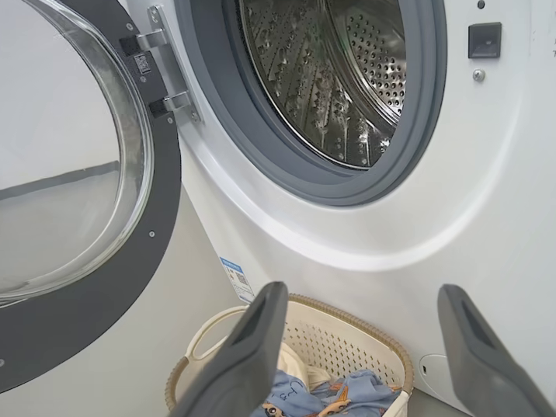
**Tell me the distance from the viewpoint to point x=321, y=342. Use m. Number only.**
0.556

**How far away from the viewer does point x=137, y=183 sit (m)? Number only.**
0.534

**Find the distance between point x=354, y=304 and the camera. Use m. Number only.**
0.491

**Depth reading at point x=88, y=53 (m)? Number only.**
0.479

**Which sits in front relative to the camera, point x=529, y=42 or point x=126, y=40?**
point x=529, y=42

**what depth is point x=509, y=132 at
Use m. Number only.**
0.246

